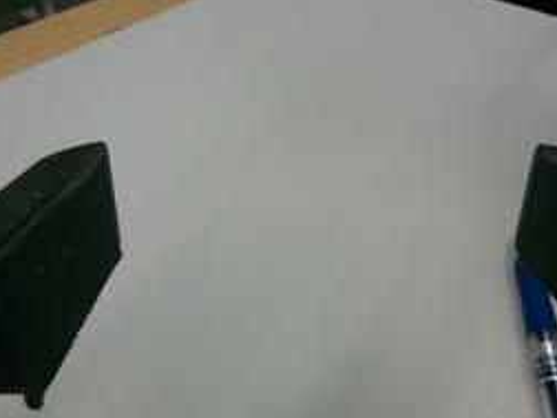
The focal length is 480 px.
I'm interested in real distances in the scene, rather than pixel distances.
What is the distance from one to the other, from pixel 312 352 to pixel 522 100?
0.773 feet

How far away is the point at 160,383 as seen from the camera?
178mm

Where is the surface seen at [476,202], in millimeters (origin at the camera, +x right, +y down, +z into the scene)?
(103, -4, 248)

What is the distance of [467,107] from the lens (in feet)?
1.009

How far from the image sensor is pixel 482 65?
1.136ft

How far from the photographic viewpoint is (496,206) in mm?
246

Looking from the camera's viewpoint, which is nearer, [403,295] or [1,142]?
[403,295]

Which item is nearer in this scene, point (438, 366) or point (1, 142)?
point (438, 366)

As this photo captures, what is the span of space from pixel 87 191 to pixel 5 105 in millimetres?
254

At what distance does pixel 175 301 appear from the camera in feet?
0.663

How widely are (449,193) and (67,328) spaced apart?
0.215 metres

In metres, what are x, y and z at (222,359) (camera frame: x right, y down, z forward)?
(-0.021, 0.057, 0.185)

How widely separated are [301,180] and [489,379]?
0.128m

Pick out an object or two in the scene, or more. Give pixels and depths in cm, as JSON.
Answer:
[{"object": "pen", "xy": [547, 357], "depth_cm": 18.1}]

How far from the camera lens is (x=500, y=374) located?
18.4 cm

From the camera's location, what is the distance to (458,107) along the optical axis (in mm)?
307

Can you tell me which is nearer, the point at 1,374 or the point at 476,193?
the point at 1,374

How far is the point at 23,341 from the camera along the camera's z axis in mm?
69
